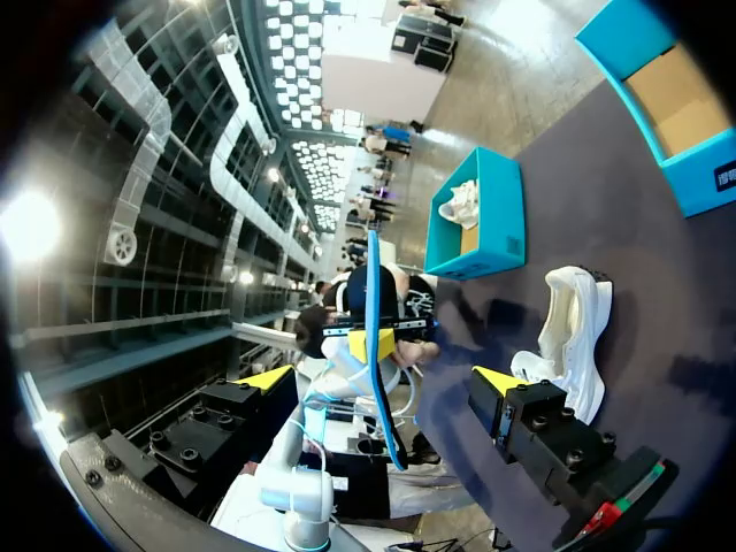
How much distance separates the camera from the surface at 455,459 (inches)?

Maybe 23.3 inches.

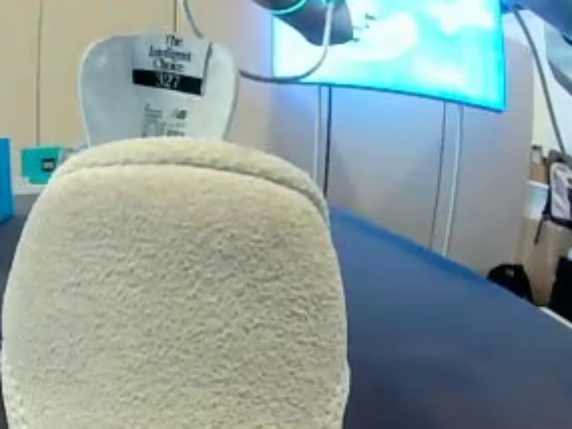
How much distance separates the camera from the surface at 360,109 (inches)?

Maybe 91.1 inches.

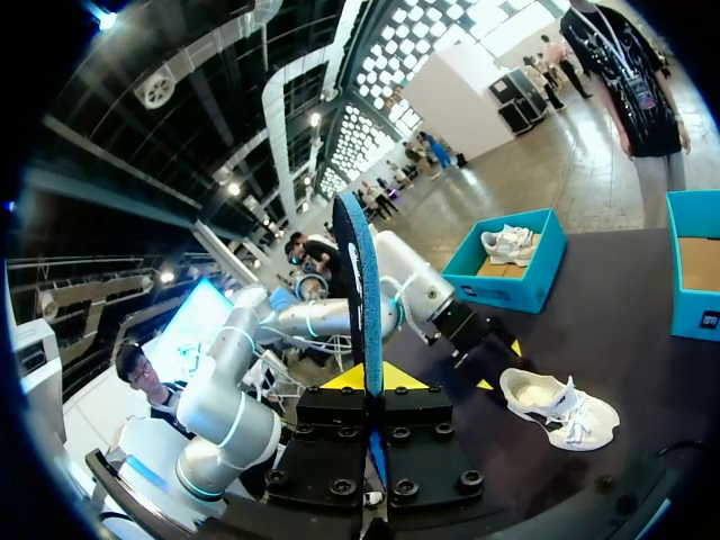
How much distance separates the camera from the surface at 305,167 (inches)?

Maybe 277.0 inches.

